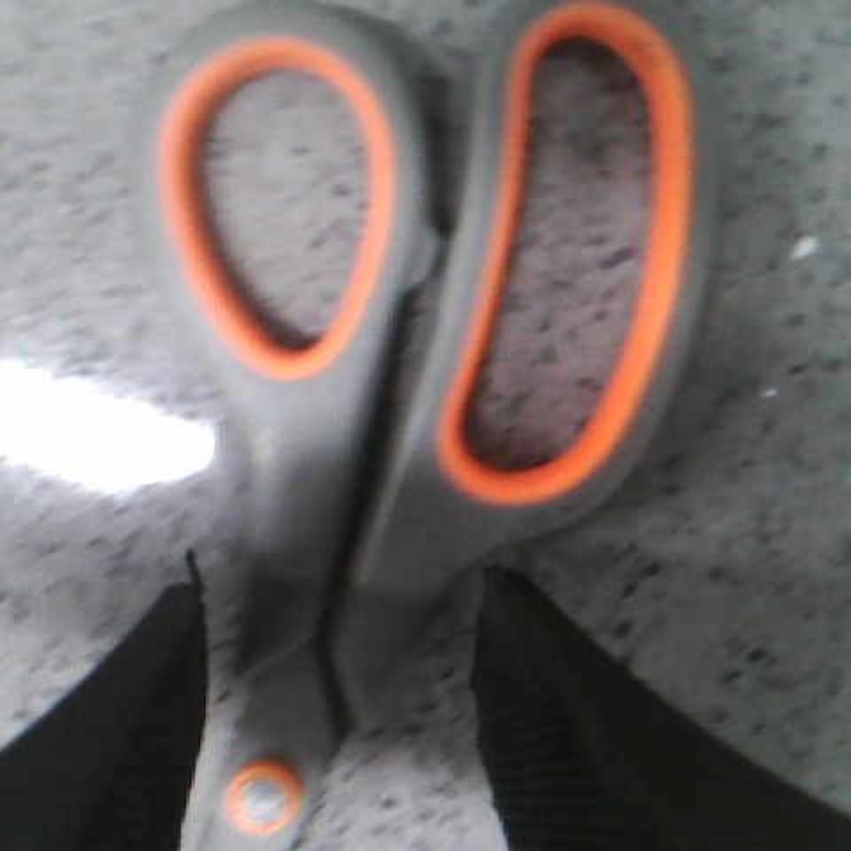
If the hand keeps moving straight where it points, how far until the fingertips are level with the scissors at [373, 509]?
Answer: 0.3 inches
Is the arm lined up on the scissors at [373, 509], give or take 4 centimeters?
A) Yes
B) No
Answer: A
